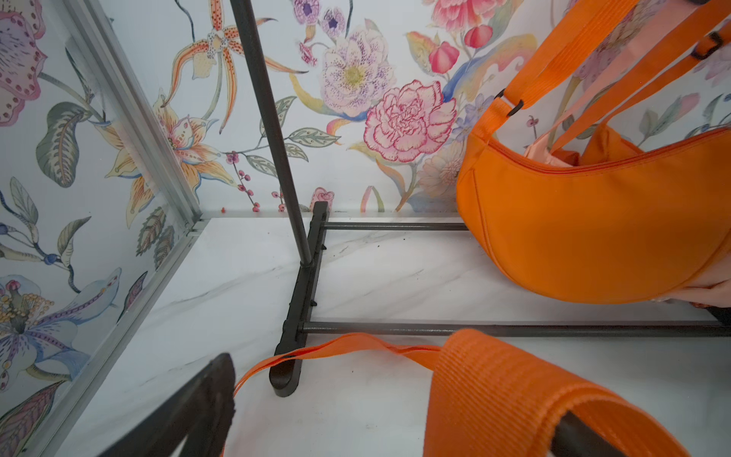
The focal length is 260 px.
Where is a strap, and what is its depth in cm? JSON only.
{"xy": [592, 18], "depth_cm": 21.6}
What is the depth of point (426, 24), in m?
0.358
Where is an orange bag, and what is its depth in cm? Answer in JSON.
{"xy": [607, 230], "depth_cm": 28.6}
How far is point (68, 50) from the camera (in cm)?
32.7
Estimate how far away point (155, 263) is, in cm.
46.6
